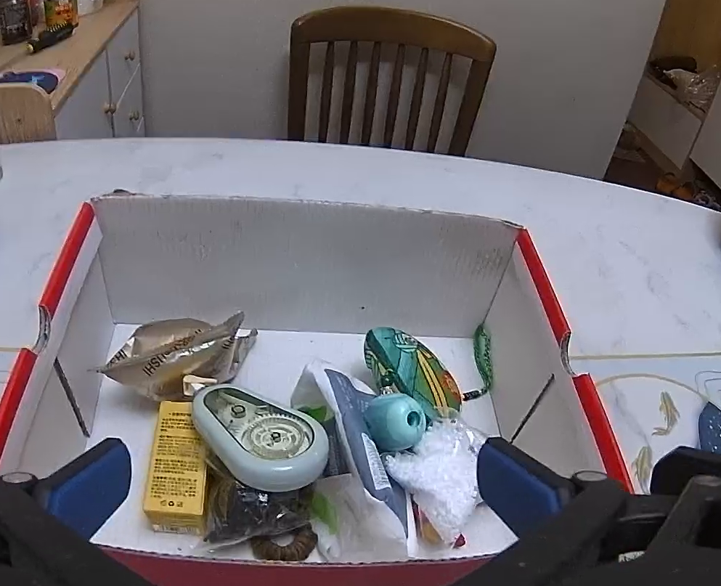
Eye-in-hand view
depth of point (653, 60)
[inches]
104.1 inches

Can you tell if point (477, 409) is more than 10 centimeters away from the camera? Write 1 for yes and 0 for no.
1

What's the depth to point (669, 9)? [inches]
95.2 inches

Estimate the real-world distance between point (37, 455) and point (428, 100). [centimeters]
118.2 centimeters

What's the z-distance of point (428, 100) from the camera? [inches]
48.2 inches

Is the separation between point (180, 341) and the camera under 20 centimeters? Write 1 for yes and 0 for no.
0

